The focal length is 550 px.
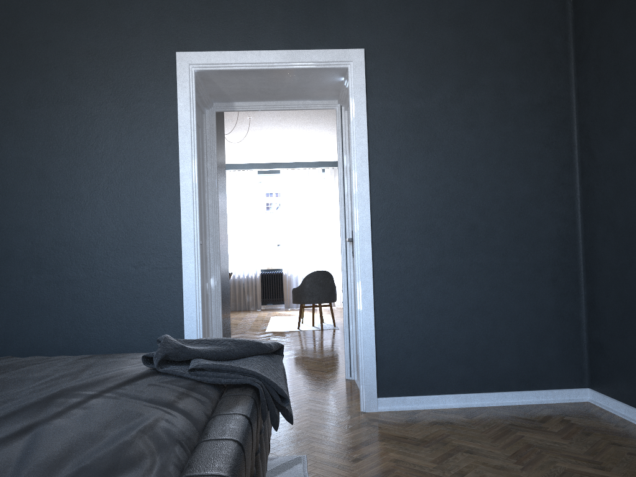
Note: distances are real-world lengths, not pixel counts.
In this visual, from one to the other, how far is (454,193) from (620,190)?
3.04 ft

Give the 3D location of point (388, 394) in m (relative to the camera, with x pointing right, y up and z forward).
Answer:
(0.44, -0.93, 3.46)

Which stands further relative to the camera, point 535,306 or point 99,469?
point 535,306

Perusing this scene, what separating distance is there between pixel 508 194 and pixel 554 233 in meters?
0.39

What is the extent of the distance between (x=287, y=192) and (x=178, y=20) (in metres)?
7.50

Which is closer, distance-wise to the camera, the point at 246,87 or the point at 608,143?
the point at 608,143

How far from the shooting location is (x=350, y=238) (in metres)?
4.11

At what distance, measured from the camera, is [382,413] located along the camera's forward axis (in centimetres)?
337

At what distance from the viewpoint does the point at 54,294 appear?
3.38 metres

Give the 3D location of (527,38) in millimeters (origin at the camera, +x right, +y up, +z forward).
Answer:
(1351, 1348, 3550)

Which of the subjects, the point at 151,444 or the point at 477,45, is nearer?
the point at 151,444

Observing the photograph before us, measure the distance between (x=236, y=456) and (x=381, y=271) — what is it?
2396 millimetres

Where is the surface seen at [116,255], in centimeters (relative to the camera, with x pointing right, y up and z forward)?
(-124, -5, 340)

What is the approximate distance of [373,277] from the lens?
347 cm

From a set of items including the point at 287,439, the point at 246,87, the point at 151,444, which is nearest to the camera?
the point at 151,444

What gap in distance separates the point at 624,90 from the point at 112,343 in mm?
3312

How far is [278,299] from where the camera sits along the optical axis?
10.9 m

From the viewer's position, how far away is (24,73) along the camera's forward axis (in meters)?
3.40

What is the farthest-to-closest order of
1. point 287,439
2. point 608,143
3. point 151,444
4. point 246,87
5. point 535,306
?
point 246,87, point 535,306, point 608,143, point 287,439, point 151,444

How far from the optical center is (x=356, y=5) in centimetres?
351

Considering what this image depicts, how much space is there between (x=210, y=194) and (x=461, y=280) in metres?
2.04

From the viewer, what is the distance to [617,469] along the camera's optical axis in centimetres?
240

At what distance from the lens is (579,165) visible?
139 inches
